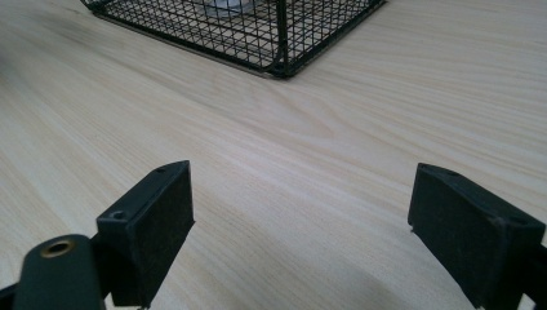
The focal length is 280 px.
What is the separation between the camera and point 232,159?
0.168 m

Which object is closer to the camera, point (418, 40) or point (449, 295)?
point (449, 295)

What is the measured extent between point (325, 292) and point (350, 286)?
0.034 feet

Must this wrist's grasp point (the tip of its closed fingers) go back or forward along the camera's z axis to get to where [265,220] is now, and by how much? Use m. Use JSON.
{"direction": "forward", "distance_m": 0.026}

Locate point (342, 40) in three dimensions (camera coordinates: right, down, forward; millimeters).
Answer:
(64, -106, 259)

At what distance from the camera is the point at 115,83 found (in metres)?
0.241

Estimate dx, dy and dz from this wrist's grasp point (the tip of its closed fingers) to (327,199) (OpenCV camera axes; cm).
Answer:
(1.9, 1.6, 3.1)

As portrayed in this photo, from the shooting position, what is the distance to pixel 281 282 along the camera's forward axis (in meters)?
0.118

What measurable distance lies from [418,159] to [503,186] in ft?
0.133

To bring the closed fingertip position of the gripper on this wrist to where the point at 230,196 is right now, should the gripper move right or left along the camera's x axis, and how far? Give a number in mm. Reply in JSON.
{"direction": "left", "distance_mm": 32}

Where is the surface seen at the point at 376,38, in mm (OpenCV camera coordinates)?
(95, -107, 257)

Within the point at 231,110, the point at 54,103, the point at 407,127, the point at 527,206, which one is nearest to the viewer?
the point at 527,206

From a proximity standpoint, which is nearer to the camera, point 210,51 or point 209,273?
point 209,273

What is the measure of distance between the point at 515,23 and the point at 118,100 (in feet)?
1.152

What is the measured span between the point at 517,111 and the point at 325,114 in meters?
0.119

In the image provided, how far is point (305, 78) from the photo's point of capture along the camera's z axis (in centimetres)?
22.1

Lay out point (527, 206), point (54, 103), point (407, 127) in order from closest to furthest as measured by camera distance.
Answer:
point (527, 206) < point (407, 127) < point (54, 103)

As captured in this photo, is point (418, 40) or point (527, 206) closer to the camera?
point (527, 206)

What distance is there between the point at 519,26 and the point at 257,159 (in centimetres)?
26.9

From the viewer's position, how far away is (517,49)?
223 mm

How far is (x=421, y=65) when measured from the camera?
0.220 m

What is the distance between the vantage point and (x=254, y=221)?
5.46 inches

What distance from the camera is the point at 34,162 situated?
0.597 ft

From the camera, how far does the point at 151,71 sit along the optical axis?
24.9 cm

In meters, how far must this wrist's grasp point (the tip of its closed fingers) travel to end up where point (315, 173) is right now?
0.046

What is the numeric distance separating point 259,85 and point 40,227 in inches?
6.37

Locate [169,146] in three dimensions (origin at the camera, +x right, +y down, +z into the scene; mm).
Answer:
(-67, -5, 181)
